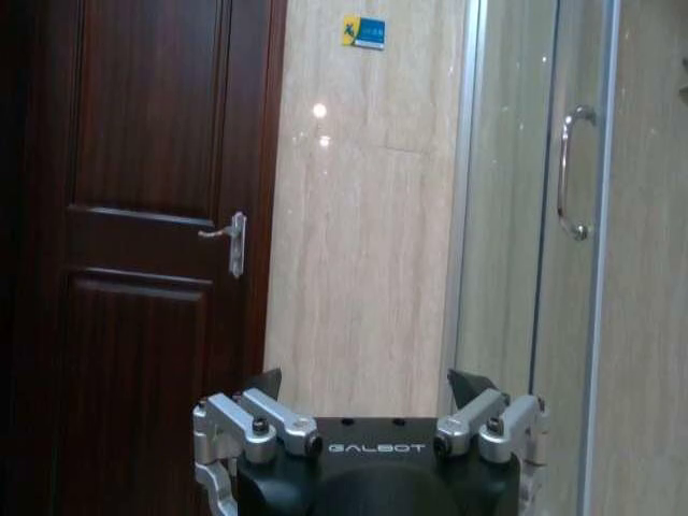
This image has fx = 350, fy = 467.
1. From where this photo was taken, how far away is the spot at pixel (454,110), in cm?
around 106.5 cm
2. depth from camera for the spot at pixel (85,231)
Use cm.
around 107.7 cm
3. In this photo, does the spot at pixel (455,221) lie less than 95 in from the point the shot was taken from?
yes
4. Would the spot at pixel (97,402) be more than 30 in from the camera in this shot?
yes
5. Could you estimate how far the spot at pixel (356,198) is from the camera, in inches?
around 41.0 in
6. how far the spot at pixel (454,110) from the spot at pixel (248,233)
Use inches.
around 27.6 in
